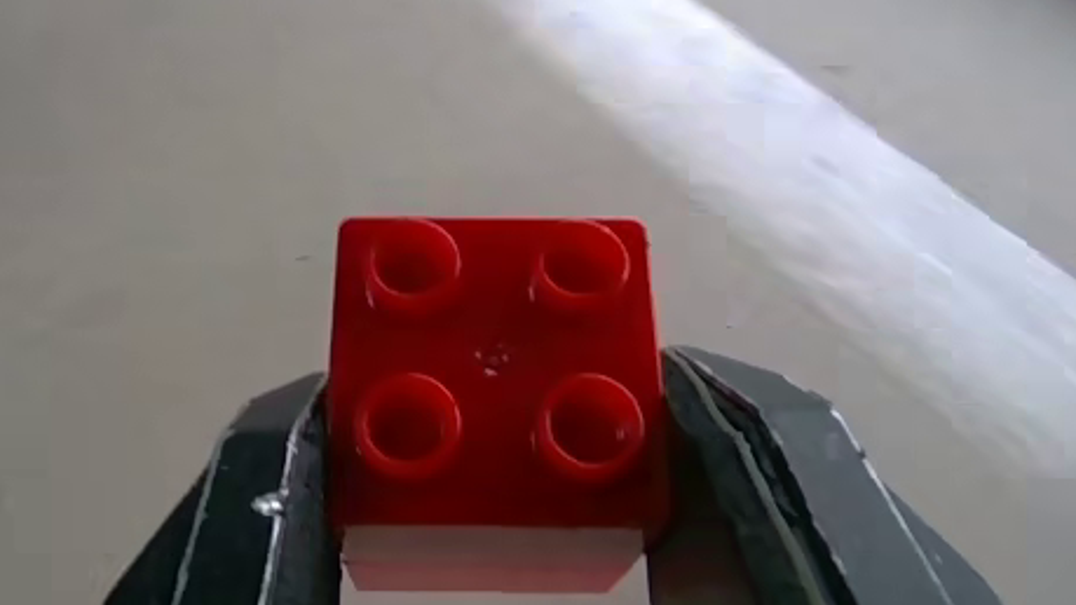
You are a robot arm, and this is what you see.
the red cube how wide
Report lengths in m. About 0.030 meters.
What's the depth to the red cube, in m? About 0.086 meters.
